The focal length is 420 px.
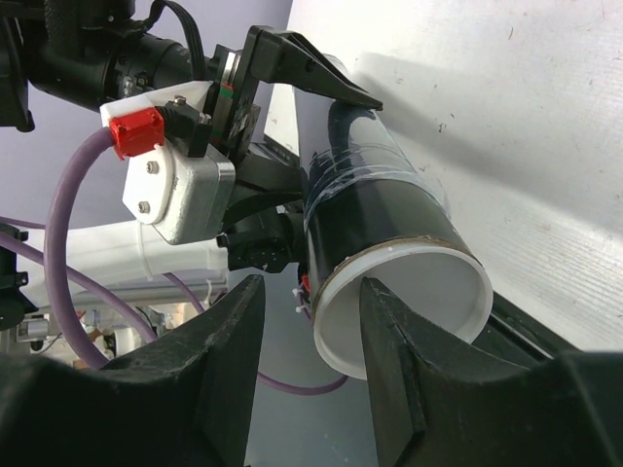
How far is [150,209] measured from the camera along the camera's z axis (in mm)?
187

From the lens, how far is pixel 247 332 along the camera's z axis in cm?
11.0

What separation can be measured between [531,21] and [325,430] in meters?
0.501

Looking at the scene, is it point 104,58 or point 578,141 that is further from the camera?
point 578,141

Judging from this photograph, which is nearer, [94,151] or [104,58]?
[94,151]

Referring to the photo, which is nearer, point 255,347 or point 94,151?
point 255,347

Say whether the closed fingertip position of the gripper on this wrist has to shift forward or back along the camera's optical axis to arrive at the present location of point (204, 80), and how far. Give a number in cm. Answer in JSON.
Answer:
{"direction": "forward", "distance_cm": 7.4}

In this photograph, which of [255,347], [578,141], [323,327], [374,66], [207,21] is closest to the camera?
[255,347]

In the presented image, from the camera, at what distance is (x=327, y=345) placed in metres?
0.152

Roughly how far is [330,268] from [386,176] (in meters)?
0.057

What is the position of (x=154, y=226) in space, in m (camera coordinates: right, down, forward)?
(-0.071, -0.003, 0.193)

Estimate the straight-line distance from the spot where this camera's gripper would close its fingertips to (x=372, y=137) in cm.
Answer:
11.1

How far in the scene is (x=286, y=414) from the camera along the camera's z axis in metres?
0.634

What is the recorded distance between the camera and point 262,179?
0.298 metres

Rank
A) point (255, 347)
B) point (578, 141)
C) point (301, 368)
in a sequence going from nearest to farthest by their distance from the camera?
point (255, 347)
point (578, 141)
point (301, 368)

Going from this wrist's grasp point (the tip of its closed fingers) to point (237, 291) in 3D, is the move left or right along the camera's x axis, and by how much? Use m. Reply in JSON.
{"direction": "left", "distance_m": 0.021}

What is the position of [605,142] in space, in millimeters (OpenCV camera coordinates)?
(199, -62, 279)

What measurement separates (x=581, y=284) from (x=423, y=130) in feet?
0.668

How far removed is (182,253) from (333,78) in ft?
0.837

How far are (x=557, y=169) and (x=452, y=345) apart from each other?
0.280m

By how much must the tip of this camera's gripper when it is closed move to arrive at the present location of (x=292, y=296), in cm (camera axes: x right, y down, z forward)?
(-2.7, 7.4, 47.2)

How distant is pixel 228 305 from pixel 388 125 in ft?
1.280

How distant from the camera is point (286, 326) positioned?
2.086ft

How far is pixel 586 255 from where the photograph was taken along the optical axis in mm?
289

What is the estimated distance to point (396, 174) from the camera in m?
0.181

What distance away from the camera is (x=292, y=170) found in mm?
332

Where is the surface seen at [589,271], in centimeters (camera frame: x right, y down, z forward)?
(19.3, 2.7, 28.7)
